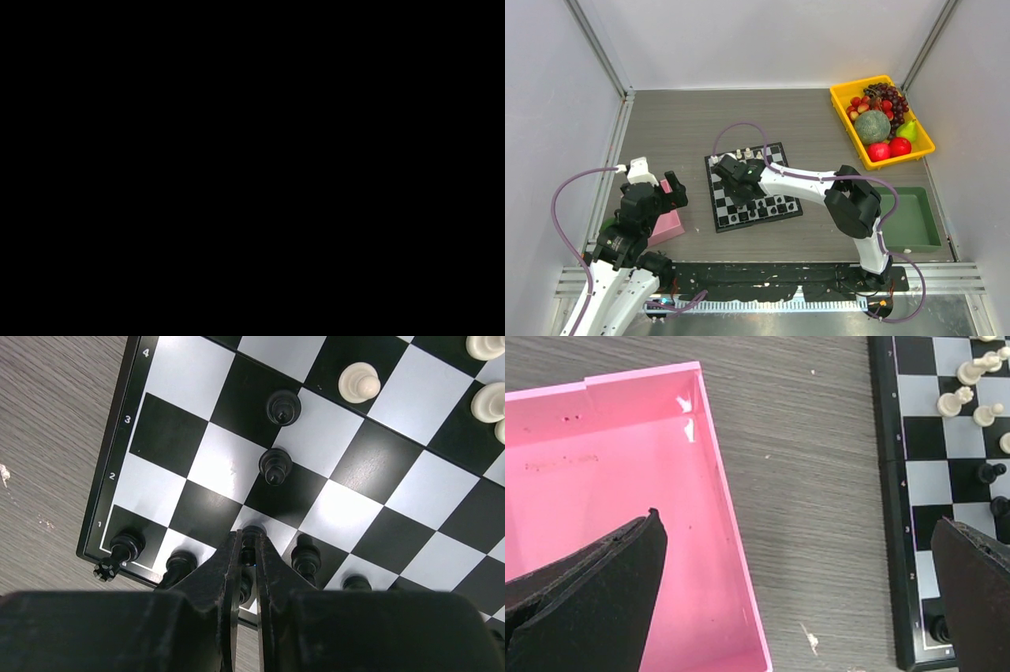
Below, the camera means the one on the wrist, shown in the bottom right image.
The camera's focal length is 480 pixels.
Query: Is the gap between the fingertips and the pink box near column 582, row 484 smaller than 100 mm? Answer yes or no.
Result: No
